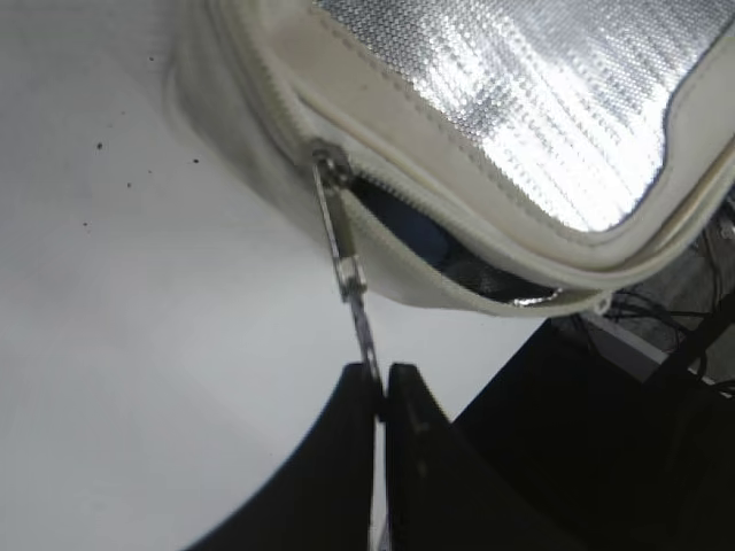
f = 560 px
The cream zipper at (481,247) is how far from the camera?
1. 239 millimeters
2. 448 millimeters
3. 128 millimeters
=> 3.
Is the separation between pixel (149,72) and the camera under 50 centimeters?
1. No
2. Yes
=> 2.
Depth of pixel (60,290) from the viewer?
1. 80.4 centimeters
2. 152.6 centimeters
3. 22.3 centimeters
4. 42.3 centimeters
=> 3.
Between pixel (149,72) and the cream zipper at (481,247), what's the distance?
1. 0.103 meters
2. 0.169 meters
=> 2.
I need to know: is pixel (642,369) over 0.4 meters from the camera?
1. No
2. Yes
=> 2.
